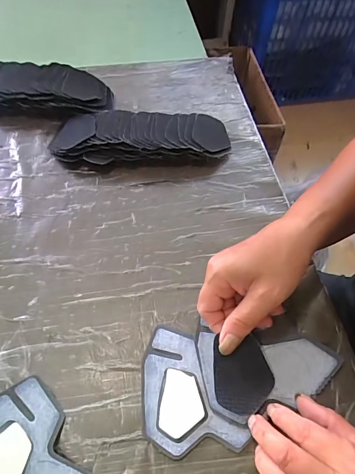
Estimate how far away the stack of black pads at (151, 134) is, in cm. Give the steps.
Edge pixels: (49, 146), (229, 135)
True size ≈ 23.3 cm
Size in the image = √((229 - 49)² + (146 - 135)²) = 180 px
Focal length ≈ 340 px
Distance from the camera = focal length · true size / size in the image = 340 · 23.3 / 180 = 44.0 cm
